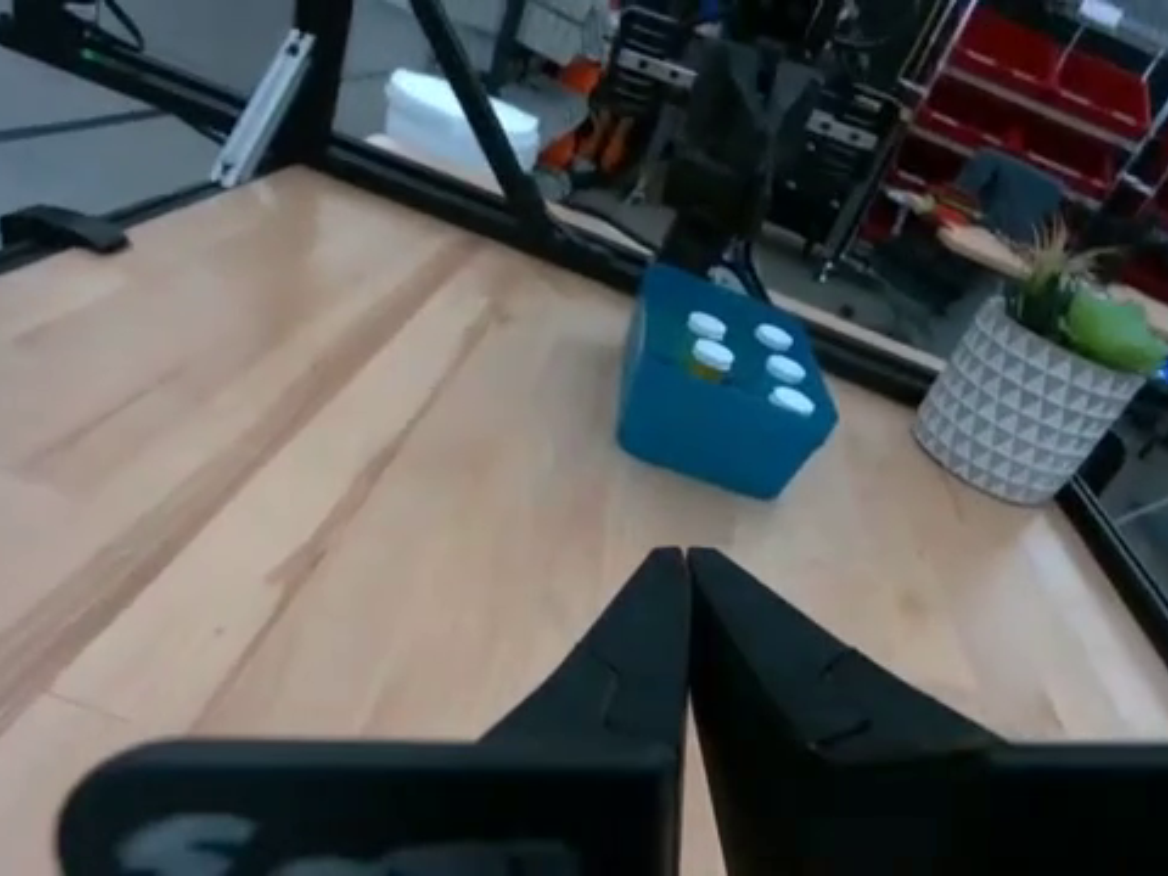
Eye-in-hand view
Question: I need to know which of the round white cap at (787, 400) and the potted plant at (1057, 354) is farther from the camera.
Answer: potted plant

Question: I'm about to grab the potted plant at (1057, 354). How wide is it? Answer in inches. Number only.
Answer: 6.7

